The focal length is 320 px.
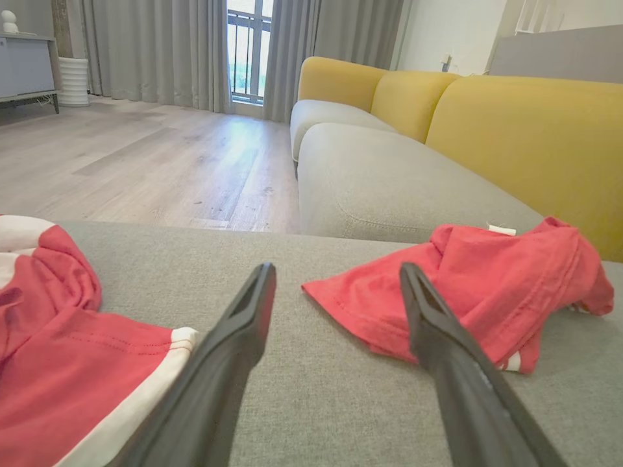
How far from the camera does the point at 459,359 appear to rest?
0.065m

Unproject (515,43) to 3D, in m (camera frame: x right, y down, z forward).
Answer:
(0.968, -0.906, 1.443)

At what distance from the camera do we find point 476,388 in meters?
0.060

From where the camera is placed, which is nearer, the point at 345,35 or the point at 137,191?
the point at 137,191

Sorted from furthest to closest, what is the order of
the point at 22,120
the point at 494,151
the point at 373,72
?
the point at 373,72 → the point at 22,120 → the point at 494,151

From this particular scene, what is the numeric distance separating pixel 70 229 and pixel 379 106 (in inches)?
93.27

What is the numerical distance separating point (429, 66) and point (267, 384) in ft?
8.936

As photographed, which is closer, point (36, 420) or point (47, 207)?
point (36, 420)

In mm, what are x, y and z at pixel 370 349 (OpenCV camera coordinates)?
(43, 85, 225)

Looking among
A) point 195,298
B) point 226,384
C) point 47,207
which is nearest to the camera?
point 226,384

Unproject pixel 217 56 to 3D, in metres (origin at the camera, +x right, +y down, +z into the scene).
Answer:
(-0.922, -1.758, 3.260)

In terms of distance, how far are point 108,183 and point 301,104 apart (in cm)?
136.2

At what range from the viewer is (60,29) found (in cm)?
250.4

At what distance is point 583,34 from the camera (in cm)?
107.7

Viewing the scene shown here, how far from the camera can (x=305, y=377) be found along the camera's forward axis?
0.661 feet

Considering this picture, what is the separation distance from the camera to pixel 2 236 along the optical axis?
0.810ft

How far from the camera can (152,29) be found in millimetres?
3137

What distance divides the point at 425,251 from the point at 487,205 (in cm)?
47.6

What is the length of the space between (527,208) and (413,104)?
1183mm

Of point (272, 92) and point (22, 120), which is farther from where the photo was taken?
point (272, 92)

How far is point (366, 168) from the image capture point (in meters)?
0.789

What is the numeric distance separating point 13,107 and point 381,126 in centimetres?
260.8

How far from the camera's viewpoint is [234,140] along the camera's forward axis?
2.423 metres
